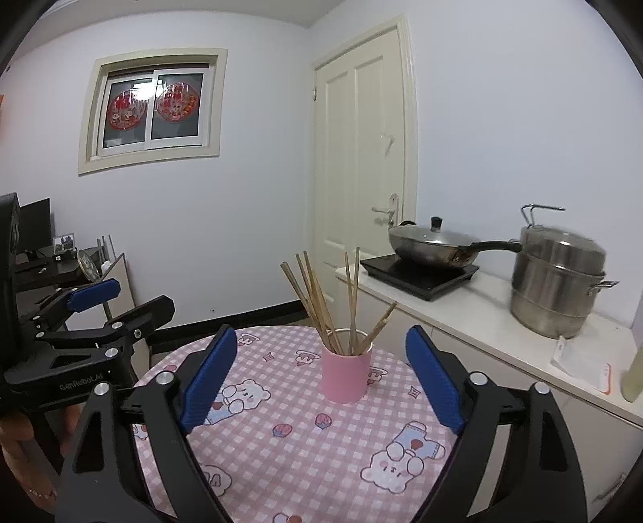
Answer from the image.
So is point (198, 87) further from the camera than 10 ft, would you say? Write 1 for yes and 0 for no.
0

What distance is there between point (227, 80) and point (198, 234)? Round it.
Best guess: 4 ft.

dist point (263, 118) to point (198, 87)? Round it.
It comes to 2 ft.

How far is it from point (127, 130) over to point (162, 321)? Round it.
Best guess: 6 ft.

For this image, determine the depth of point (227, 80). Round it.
It's 4 ft away.

